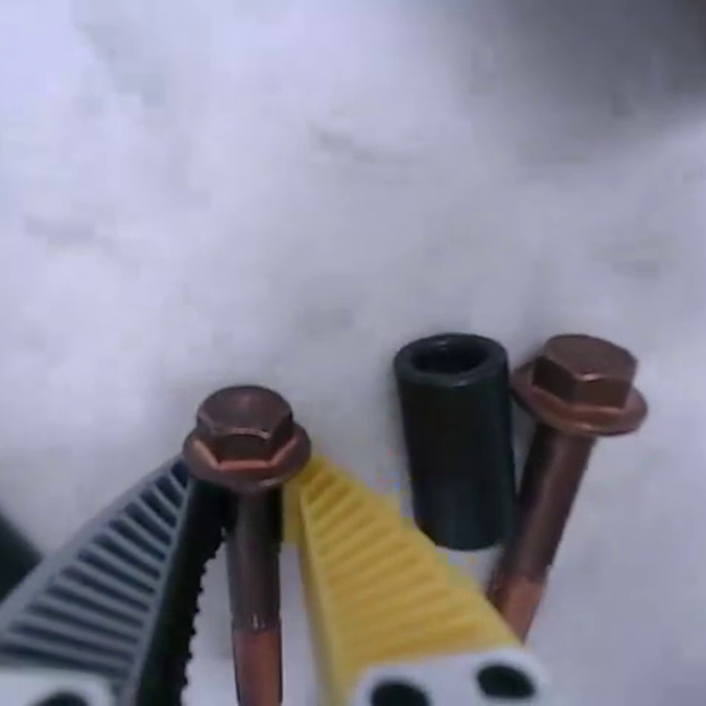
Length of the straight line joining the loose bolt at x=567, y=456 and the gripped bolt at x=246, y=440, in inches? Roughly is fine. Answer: I'd say 2 in.
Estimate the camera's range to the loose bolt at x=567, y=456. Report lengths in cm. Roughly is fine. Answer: Its depth is about 11 cm.
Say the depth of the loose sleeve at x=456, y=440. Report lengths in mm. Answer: 106 mm from the camera.
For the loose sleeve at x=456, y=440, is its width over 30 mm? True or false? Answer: False.
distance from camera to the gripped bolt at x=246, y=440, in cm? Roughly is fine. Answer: The camera is 10 cm from the gripped bolt at x=246, y=440.
